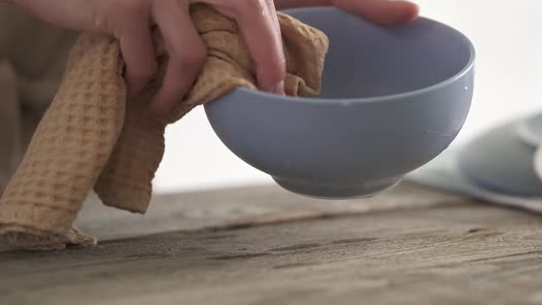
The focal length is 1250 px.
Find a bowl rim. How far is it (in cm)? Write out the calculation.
Pixel: (371, 99)
Edge pixels: (233, 91), (474, 62)
Span in the image = √((474 - 233)² + (91 - 62)²) = 243 px
Actual span ≈ 13.2 cm
Depth = focal length × actual span / span in the image = 1250 × 13.2 / 243 = 67.9 cm
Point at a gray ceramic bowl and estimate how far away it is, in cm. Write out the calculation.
Pixel: (357, 108)
Edge pixels: (235, 154), (472, 63)
Span in the image = √((472 - 235)² + (154 - 63)²) = 254 px
Actual span ≈ 13.5 cm
Depth = focal length × actual span / span in the image = 1250 × 13.5 / 254 = 66.4 cm
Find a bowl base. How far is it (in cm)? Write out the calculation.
Pixel: (338, 188)
Edge pixels: (276, 182), (402, 178)
Span in the image = √((402 - 276)² + (182 - 178)²) = 126 px
Actual span ≈ 7.0 cm
Depth = focal length × actual span / span in the image = 1250 × 7.0 / 126 = 69.4 cm
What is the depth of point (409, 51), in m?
0.758
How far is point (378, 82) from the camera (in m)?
0.768
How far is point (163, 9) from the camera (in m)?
0.670
